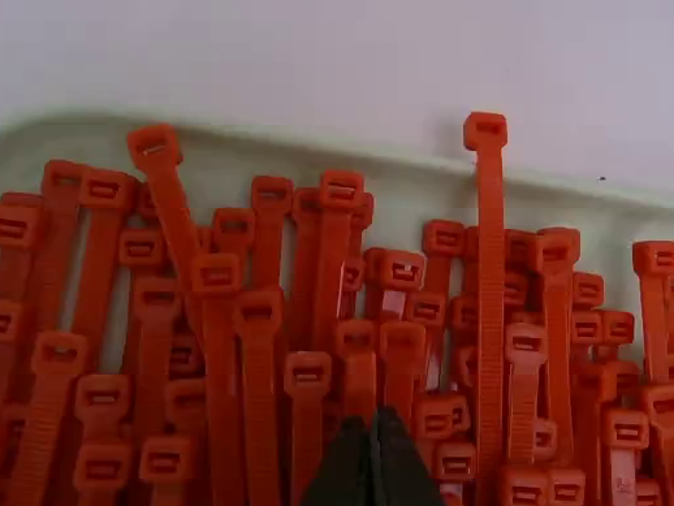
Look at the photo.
Which is nearer in depth, point (642,55) or point (436,316)?
(A) point (436,316) (B) point (642,55)
=> A
Depth reading at point (275,100)?
(A) 3.7 centimetres (B) 12.6 centimetres (C) 6.8 centimetres
=> B
Compare point (508,150) with point (193,351): which one is closer to the camera?
(A) point (193,351) (B) point (508,150)
=> A
Depth to point (445,337), please.
(A) 11.7 centimetres (B) 17.0 centimetres
=> A
How far does point (193,351) sit from point (642,55)?
(A) 29.6 centimetres (B) 7.4 centimetres (C) 14.8 centimetres (D) 3.7 centimetres
=> C
Camera-to-point (185,233) range?
(A) 5.3 centimetres (B) 10.4 centimetres
=> B
Point (275,100) and point (436,316): distance?
(A) 6.5 centimetres (B) 10.2 centimetres
=> A
